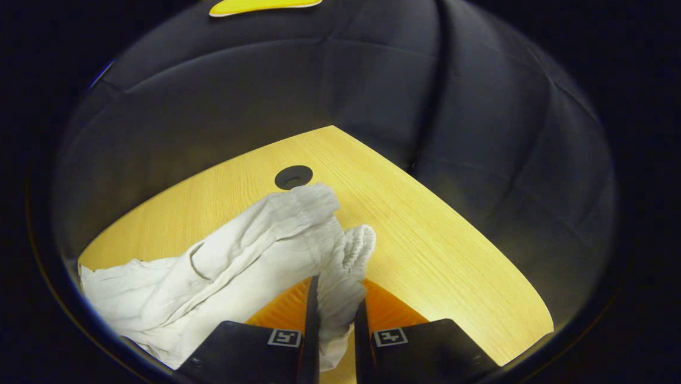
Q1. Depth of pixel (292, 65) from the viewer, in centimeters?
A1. Roughly 26.8 centimetres.

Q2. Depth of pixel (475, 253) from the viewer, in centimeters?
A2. Roughly 21.1 centimetres.

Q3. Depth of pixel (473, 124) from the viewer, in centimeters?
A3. Roughly 33.1 centimetres.

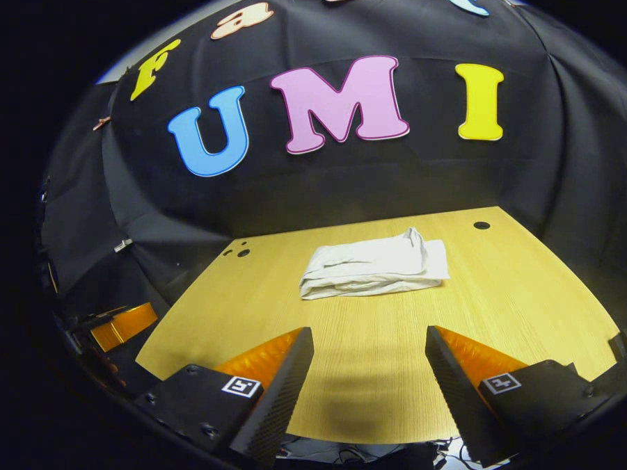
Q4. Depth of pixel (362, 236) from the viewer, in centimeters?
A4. Roughly 72.6 centimetres.

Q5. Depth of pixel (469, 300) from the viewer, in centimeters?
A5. Roughly 35.3 centimetres.

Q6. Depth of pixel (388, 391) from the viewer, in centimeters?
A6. Roughly 25.0 centimetres.

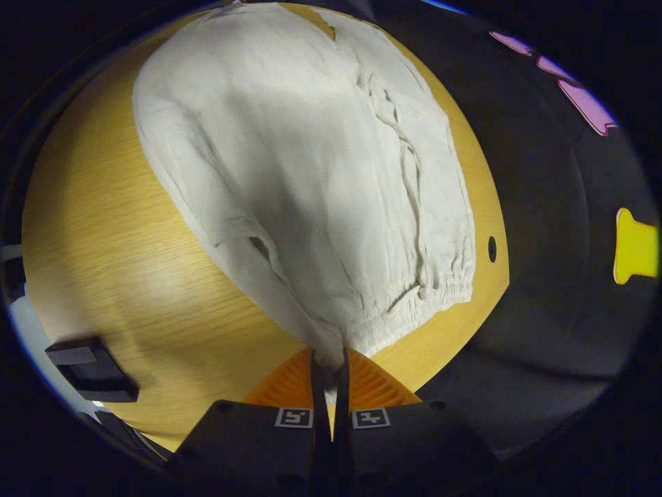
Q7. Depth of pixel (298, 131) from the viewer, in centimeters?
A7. Roughly 14.3 centimetres.

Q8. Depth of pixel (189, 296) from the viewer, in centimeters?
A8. Roughly 11.1 centimetres.

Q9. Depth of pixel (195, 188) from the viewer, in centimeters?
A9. Roughly 10.6 centimetres.

